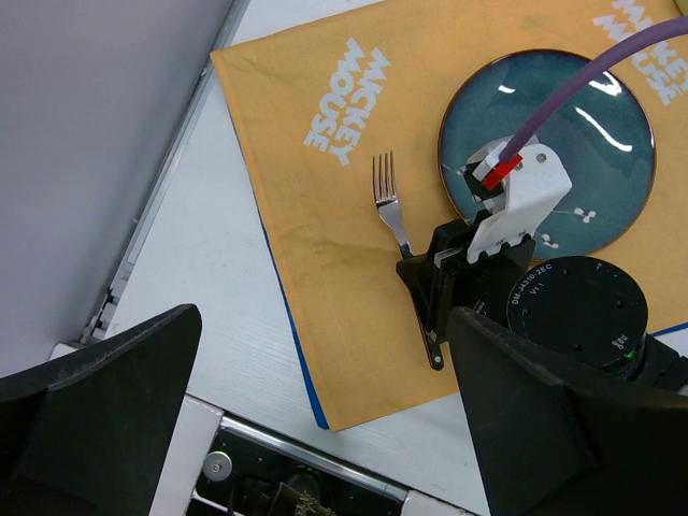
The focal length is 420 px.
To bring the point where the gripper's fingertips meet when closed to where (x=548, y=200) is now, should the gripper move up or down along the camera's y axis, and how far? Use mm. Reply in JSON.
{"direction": "up", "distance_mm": 56}

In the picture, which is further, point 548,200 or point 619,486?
point 548,200

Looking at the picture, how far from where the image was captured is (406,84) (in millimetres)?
441

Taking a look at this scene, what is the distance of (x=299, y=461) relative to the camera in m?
0.41

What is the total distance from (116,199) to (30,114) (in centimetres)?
14.6

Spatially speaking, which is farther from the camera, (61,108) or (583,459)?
(61,108)

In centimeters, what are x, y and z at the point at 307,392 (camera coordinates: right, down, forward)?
(-3.3, 13.0, 42.6)

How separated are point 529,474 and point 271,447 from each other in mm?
382

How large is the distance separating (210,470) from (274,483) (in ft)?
0.43

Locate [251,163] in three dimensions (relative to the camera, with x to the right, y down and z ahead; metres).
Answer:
(-0.093, -0.105, 0.436)

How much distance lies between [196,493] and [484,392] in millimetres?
409

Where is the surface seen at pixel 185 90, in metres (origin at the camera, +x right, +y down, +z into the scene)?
(-0.178, -0.201, 0.480)

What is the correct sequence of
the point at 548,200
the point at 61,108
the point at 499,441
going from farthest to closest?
the point at 61,108
the point at 548,200
the point at 499,441

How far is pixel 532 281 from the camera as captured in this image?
0.20 meters

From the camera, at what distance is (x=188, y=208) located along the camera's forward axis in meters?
0.44

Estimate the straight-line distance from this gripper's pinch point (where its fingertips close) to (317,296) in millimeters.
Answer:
280

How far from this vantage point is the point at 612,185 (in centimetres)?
41.6

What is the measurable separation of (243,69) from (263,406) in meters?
0.35

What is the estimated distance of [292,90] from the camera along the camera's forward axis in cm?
44.0

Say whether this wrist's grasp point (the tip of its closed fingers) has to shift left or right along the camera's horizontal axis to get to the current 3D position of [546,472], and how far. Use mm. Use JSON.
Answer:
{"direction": "right", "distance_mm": 45}

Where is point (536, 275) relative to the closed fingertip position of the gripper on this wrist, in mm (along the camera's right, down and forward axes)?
(101, -12, 53)

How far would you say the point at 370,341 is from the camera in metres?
0.42

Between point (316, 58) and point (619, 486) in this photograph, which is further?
point (316, 58)

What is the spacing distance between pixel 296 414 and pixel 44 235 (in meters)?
0.28

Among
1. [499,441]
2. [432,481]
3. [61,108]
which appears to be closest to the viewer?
[499,441]

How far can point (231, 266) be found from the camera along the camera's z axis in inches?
17.17

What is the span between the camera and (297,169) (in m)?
0.44
